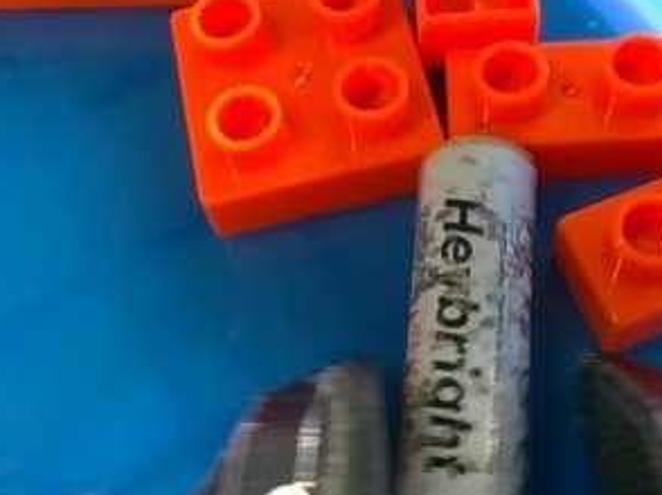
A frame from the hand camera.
By my estimate, the point at (323,255) is 11.4 cm from the camera.
The distance from the camera to the silver-grey battery at (467,340) is 9.1 cm.
The camera sees the point at (57,253) at a depth of 11.7 cm.
In this image, the depth of the point at (485,262) is roughly 9.7 cm.
The 3D distance between the point at (57,253) and the silver-grey battery at (467,340) comes to 5.7 cm.
The 3D distance between the point at (323,255) and the point at (485,262) comes to 2.4 cm.
